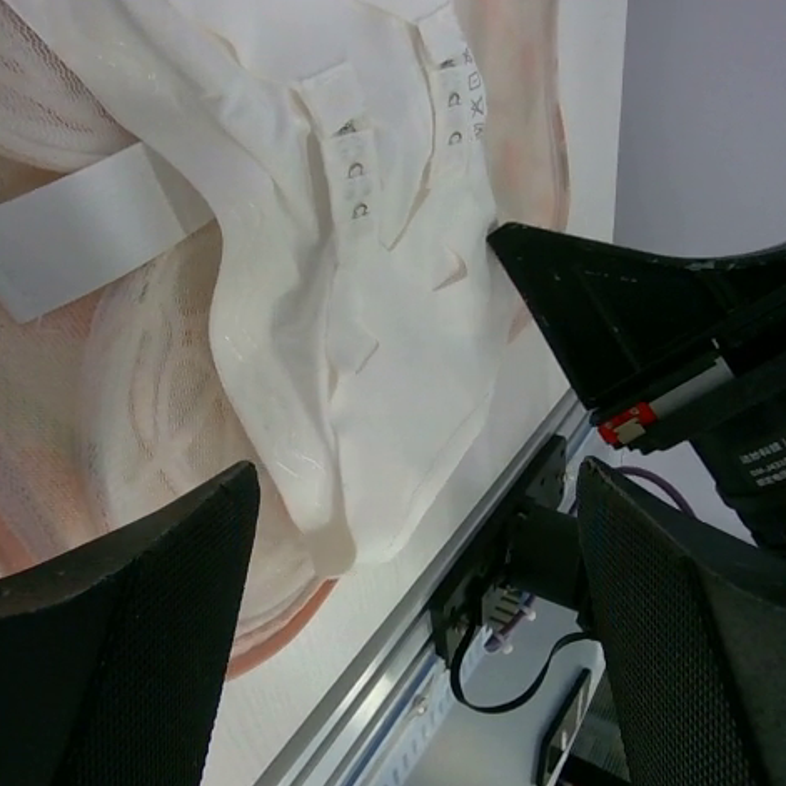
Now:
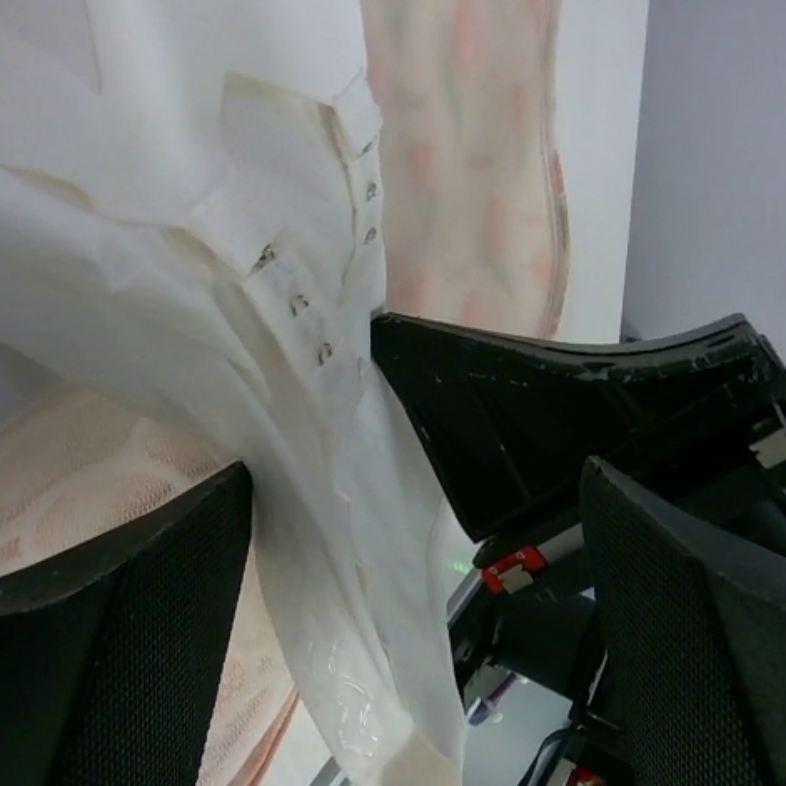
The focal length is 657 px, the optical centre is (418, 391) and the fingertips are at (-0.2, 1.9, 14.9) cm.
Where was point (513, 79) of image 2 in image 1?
[523, 37]
